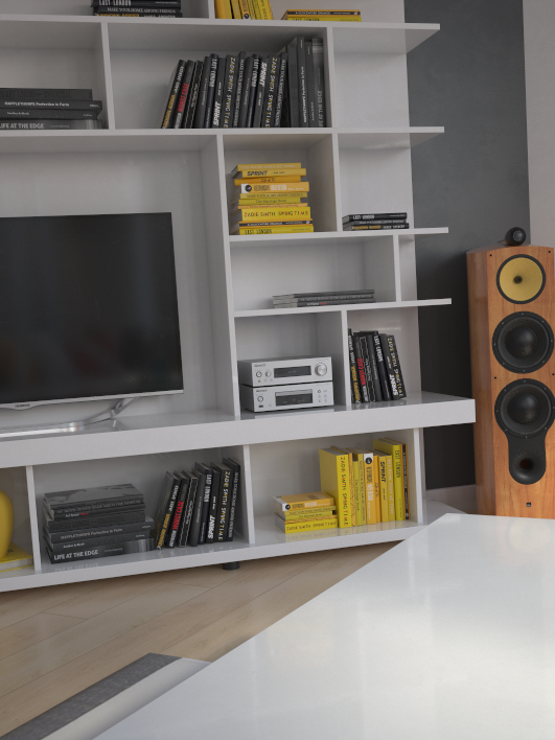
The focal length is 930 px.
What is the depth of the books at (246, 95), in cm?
317.2
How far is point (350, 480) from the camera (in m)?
3.312
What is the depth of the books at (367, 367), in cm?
337.3
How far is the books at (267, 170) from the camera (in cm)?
329.8
